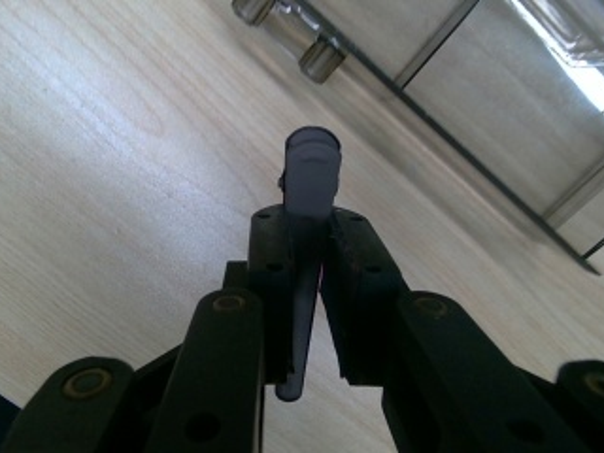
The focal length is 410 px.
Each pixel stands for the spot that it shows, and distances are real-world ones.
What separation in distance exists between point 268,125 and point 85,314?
103mm

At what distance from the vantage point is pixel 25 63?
132 millimetres

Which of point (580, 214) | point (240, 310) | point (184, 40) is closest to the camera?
point (240, 310)

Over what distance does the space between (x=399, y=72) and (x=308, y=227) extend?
3.00 inches

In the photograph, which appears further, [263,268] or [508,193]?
[508,193]

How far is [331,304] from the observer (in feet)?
0.291

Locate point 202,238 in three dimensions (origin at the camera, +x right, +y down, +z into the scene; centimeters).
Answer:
(-3.7, 0.5, 15.0)

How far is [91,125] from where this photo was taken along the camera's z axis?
0.138 m

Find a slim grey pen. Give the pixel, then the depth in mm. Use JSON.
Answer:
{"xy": [310, 174], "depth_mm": 85}

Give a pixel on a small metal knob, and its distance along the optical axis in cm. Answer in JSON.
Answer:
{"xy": [323, 57], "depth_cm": 11.7}

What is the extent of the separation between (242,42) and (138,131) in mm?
47

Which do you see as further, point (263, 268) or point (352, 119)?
point (352, 119)

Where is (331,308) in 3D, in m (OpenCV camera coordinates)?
(0.006, 0.018, 0.089)

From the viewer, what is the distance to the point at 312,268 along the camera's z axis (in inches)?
3.66

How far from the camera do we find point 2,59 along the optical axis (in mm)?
131

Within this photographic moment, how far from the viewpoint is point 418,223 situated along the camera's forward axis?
0.500 ft

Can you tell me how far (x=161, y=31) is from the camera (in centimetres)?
13.1

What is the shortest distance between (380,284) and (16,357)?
164 mm

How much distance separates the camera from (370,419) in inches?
6.88
